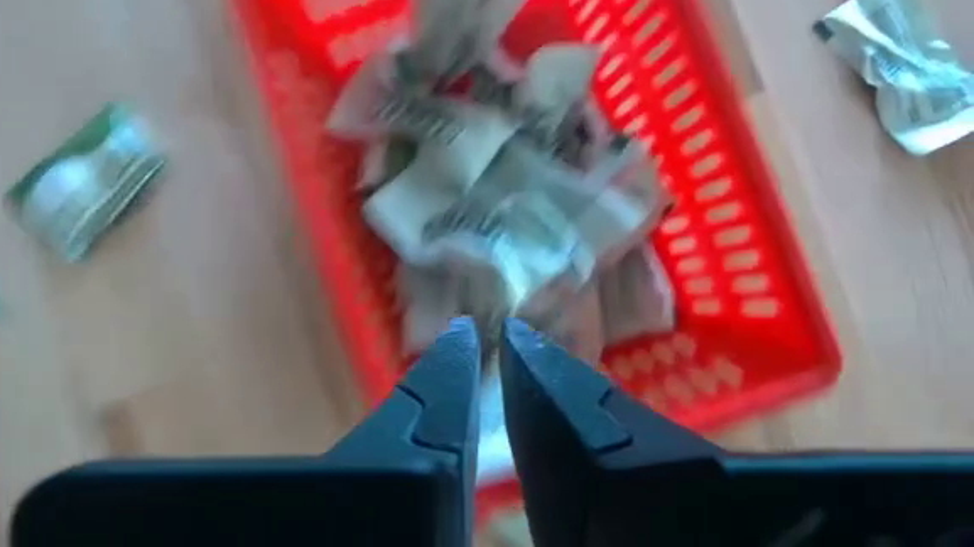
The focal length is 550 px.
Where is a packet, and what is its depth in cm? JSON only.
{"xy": [80, 189], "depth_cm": 19.3}
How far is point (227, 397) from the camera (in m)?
0.192
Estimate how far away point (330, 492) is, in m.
0.036
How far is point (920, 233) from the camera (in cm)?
19.2
